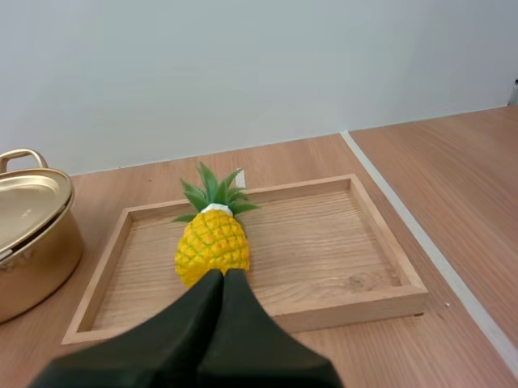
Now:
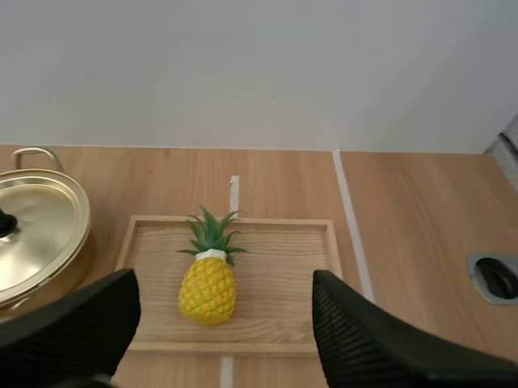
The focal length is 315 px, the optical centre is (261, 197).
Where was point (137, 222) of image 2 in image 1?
[129, 214]
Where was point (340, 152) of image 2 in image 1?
[348, 132]
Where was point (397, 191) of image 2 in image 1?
[424, 149]
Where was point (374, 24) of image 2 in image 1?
out of view
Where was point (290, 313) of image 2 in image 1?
[326, 272]
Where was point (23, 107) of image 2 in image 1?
[20, 135]
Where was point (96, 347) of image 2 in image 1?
on the gripper
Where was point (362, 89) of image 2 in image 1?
[353, 51]
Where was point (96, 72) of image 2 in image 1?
[87, 80]
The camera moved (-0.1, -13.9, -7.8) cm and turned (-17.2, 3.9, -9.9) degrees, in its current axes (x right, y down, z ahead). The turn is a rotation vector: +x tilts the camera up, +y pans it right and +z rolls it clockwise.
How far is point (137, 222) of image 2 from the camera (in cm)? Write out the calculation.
Same point in image 1: (129, 214)
Lens distortion: small
Corrected for the turn = (129, 214) rotated by (17.2, -3.9, 9.9) degrees = (104, 90)
Shift in y = 90 - 222 = -132 px
Pixels from centre = 90 - 197 = -107 px
Depth = (focal length * move down - pixels from centre * move ahead) / shift = (315 * (-13.9) - (-107) * (-7.8)) / (-132) = (-4378.5 - 834.6) / (-132) = -5213.1 / (-132) = 39.5 cm
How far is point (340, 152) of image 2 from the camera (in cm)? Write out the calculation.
Same point in image 1: (348, 132)
Lens distortion: small
Corrected for the turn = (348, 132) rotated by (17.2, -3.9, 9.9) degrees = (353, 43)
Shift in y = 43 - 152 = -109 px
Pixels from centre = 43 - 197 = -154 px
Depth = (focal length * move down - pixels from centre * move ahead) / shift = (315 * (-13.9) - (-154) * (-7.8)) / (-109) = (-4378.5 - 1201.2) / (-109) = -5579.7 / (-109) = 51.2 cm
